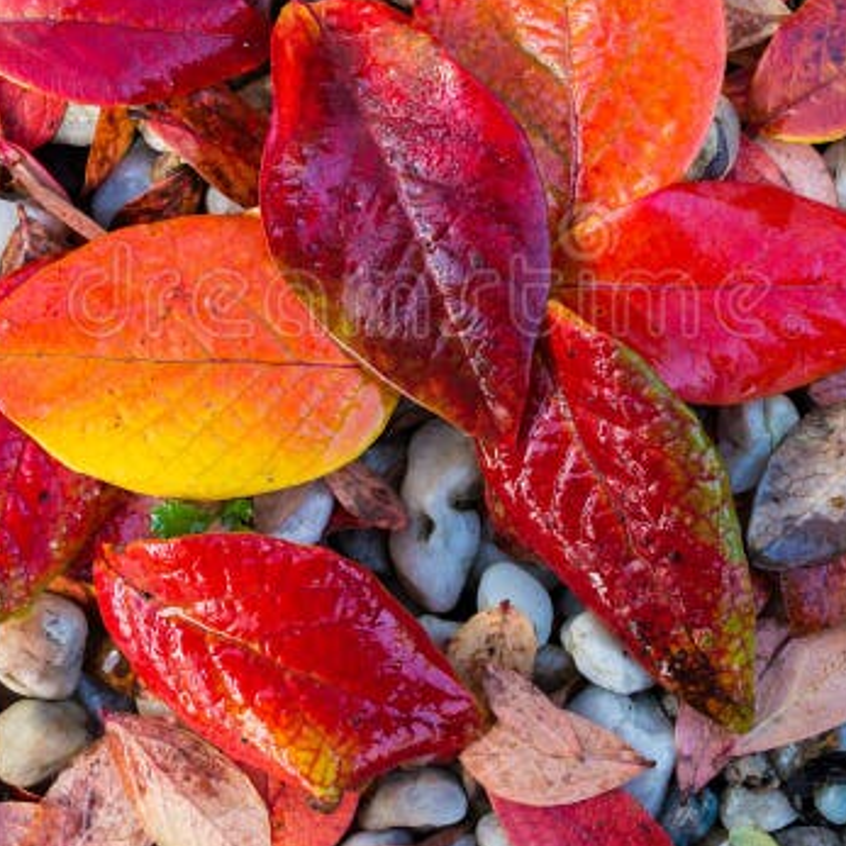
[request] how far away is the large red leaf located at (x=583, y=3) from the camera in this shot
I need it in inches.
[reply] about 12.8 in
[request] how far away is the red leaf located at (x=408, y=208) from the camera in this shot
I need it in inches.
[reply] about 12.3 in
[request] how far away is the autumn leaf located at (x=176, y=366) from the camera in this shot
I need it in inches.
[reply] about 12.4 in
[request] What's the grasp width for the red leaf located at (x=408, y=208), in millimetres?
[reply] about 41 mm
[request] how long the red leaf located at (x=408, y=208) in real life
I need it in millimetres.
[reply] about 70 mm
